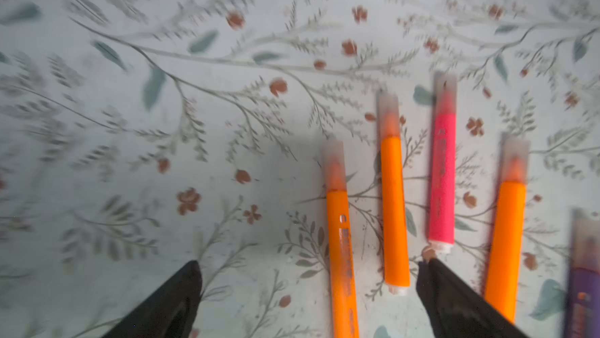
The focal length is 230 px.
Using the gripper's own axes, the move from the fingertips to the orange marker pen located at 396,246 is 2.2 inches to the right, 1.4 inches down and 1.6 inches forward.
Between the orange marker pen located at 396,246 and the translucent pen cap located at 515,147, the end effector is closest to the orange marker pen.
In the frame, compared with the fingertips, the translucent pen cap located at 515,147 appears higher.
